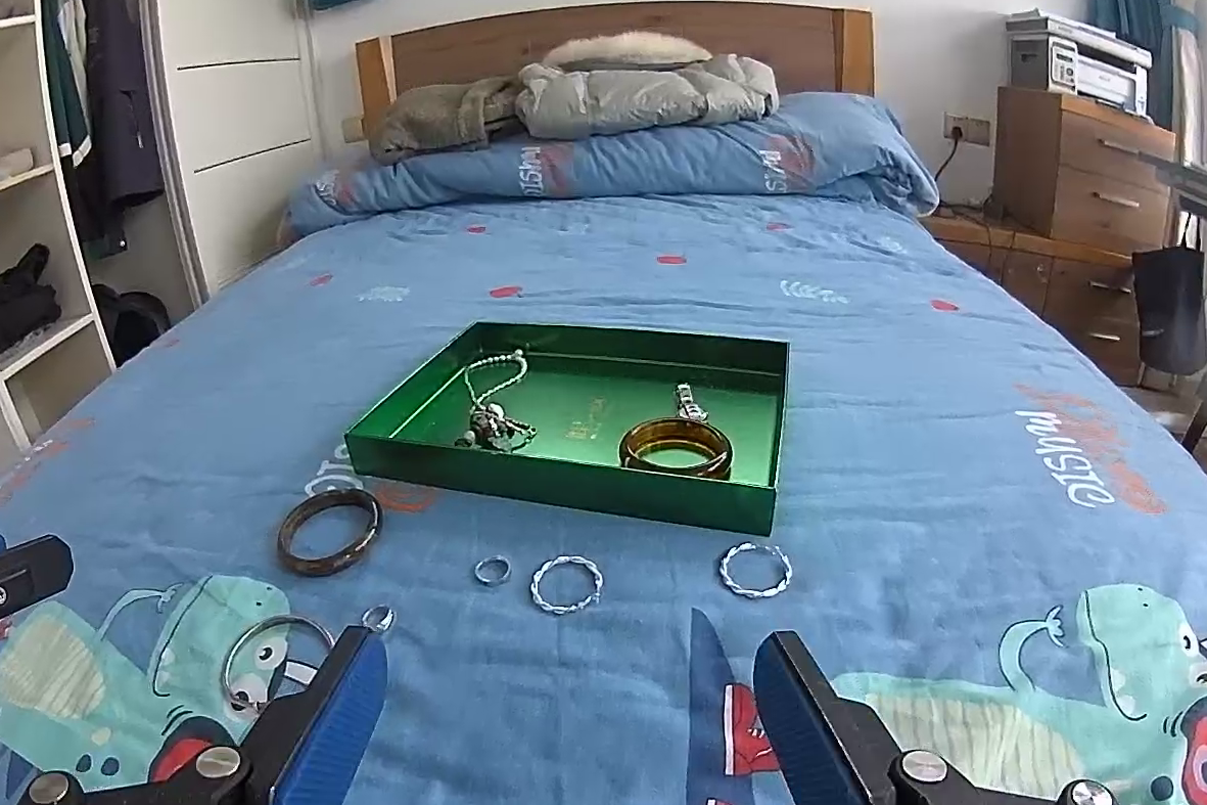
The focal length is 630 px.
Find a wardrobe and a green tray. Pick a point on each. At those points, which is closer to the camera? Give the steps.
Wardrobe: at (235, 74), depth: about 135.8 cm
Green tray: at (593, 384), depth: about 54.0 cm
Depths: 54.0 < 135.8
Closer to the camera: green tray
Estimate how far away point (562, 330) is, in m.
0.578
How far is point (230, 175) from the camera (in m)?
1.439
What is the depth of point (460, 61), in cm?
160.4
